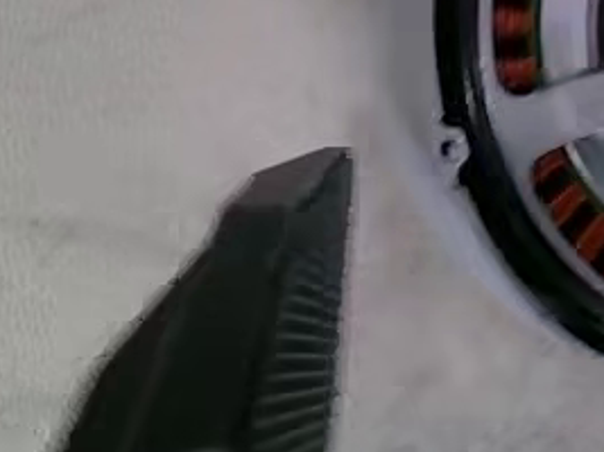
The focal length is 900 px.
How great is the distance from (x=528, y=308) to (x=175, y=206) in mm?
51

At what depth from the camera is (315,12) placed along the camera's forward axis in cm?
12.6

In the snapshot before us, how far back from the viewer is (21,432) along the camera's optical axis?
13.0cm

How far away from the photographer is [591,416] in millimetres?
142

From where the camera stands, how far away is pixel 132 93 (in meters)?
0.12

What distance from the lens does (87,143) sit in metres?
0.13

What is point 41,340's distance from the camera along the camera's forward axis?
129 mm

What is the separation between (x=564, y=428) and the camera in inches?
5.61

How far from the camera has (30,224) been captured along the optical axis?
12.6cm

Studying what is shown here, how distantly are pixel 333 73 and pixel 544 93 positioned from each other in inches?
1.28

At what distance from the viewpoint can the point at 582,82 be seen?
0.358 feet

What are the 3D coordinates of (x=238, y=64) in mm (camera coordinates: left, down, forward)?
(9, -23, 126)

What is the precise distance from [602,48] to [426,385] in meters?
0.06

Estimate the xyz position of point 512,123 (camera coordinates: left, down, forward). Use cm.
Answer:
(-2.7, -1.3, 11.2)

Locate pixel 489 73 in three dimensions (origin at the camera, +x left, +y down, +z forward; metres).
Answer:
(-0.023, -0.019, 0.108)

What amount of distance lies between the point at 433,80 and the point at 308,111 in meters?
0.02
